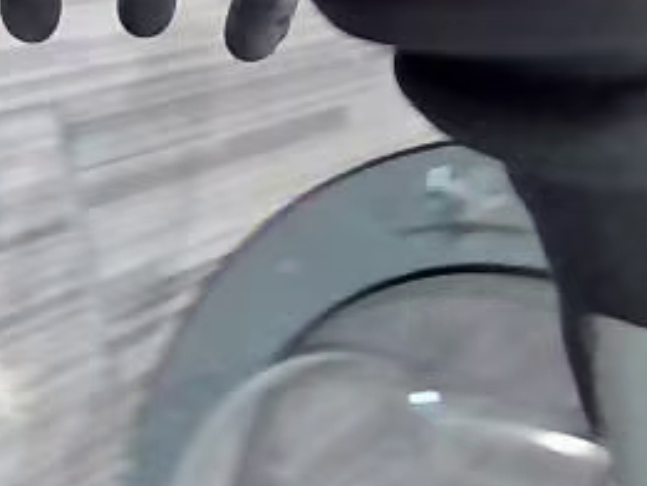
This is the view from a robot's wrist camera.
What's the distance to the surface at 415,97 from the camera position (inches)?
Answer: The camera is 3.4 inches from the surface at 415,97.
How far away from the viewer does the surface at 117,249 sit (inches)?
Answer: That's 29.8 inches.
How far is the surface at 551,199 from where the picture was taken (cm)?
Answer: Roughly 9.0 centimetres.
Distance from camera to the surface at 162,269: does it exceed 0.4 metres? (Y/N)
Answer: Y.
